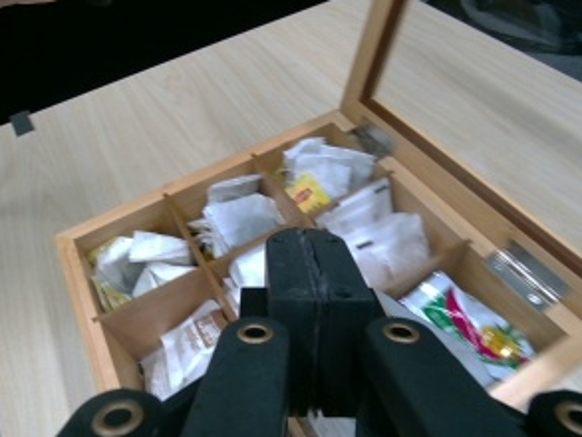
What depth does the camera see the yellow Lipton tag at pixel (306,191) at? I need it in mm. 304 mm
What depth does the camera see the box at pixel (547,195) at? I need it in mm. 357 mm
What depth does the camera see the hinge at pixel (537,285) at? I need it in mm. 229 mm
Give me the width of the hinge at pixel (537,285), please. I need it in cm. 2 cm
